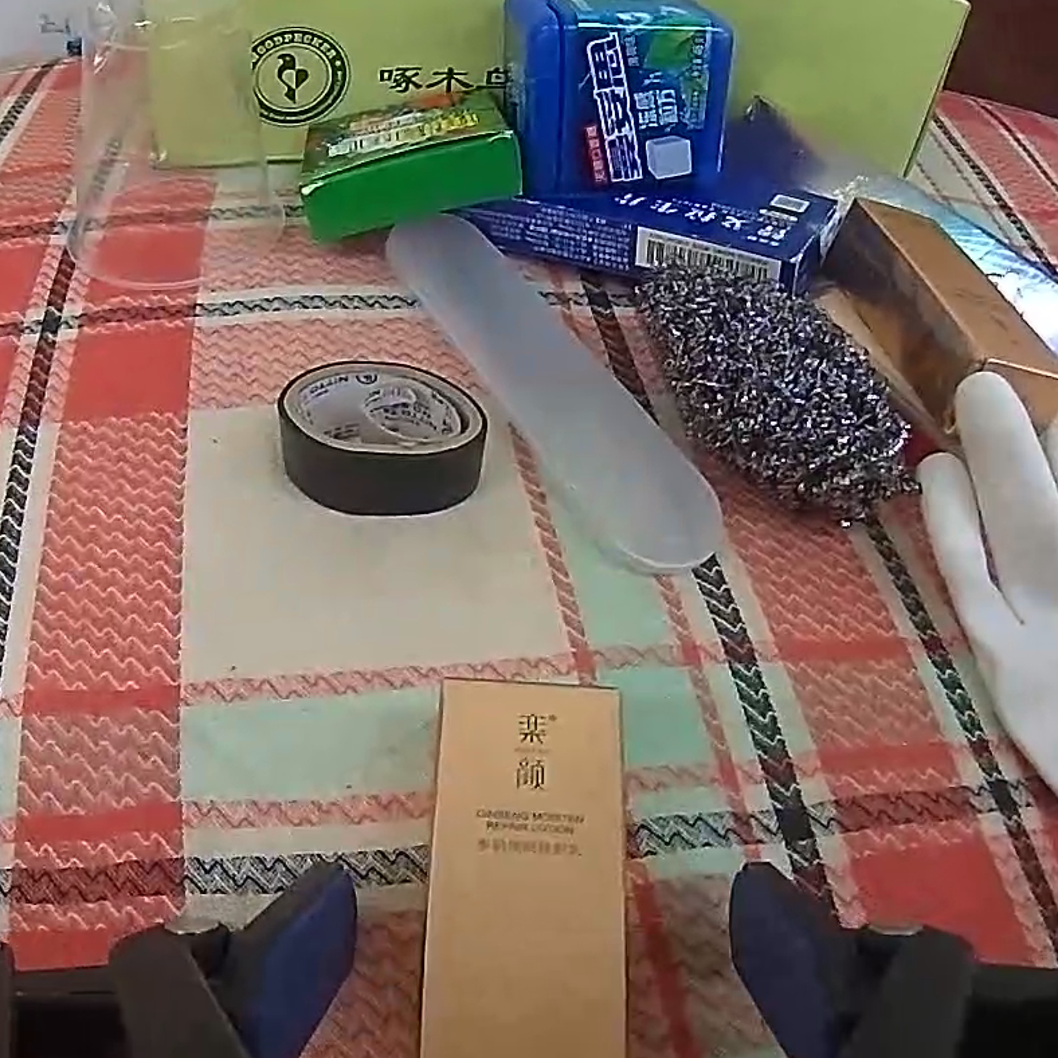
- If the robot pushed the steel scourer sideways toward the black tape roll, would it push to the left or right, as seen by the camera?
= left
- For a grab at the centre of this view, which way should the robot correct to get the steel scourer, left or right?
= right
- If you pan a magnifier downward starting at the photo's top edge, which of the steel scourer or the green packet near [411, 163] does it pass over first?
= the green packet
- If a waterline drawn on the image rose steadily from its bottom edge, which of the green packet near [411, 163] or the steel scourer would it reach first?
= the steel scourer
